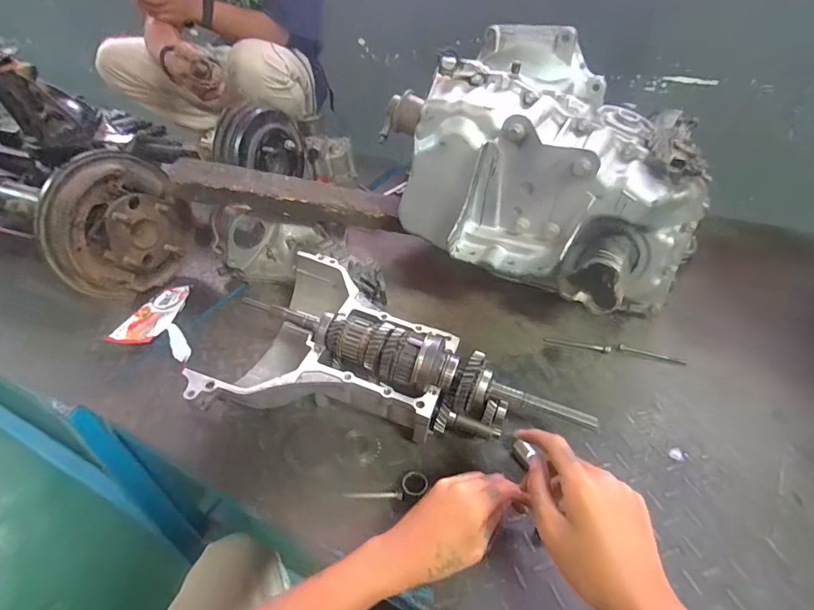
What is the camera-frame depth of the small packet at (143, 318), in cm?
79.9
